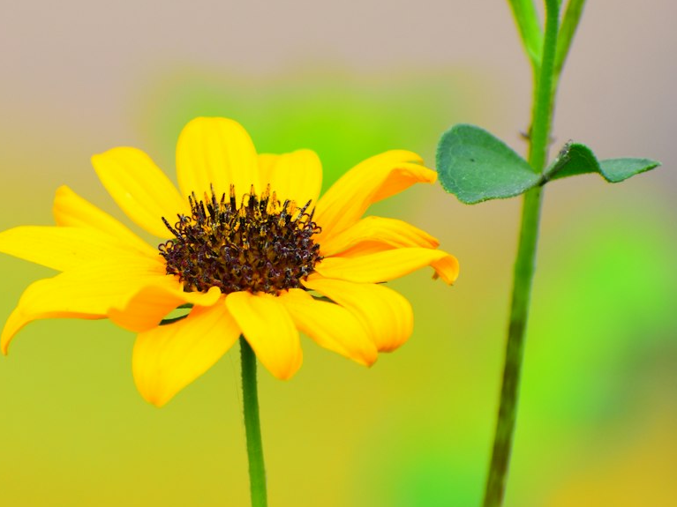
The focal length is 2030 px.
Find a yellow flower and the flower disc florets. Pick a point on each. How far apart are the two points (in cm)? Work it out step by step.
Yellow flower: at (230, 256), depth ~ 28.0 cm
Flower disc florets: at (242, 243), depth ~ 28.1 cm
Offset across the image ~ 0.2 cm
Depth offset = 28.1 - 28.0 = 0.1 cm
Total distance = sqrt(offset across the image**2 + depth offset**2) = sqrt(0.2**2 + 0.1**2) = 0.2 cm
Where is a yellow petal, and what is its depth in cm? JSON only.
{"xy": [74, 248], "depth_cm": 28.4}
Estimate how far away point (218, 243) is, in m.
0.28
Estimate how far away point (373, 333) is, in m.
0.27
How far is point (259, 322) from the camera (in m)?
0.26
